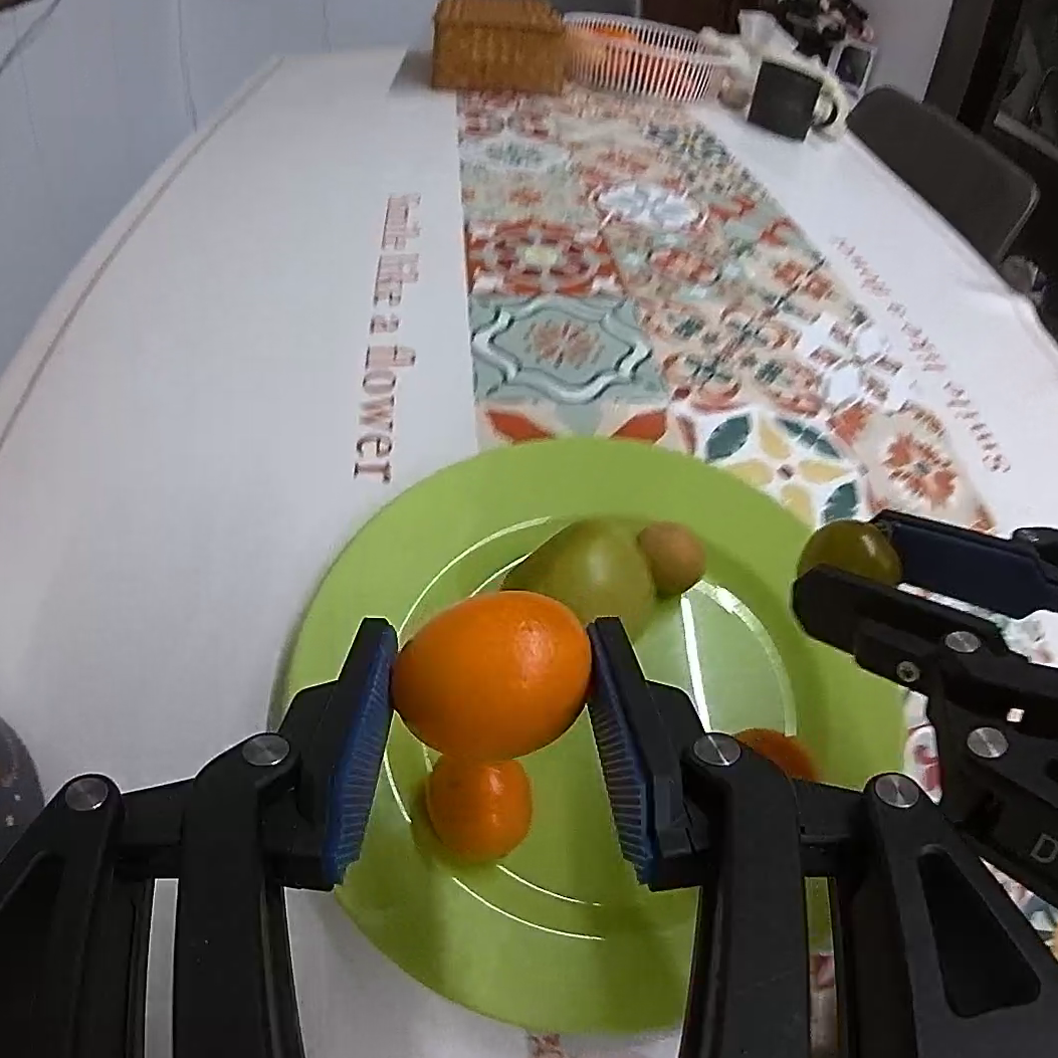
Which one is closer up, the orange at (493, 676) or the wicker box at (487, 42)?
The orange is closest.
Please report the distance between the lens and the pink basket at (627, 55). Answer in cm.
62.0 cm.
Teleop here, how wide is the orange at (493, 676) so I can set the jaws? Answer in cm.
About 3.5 cm across.
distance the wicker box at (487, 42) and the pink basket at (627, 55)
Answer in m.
About 0.178 m apart.
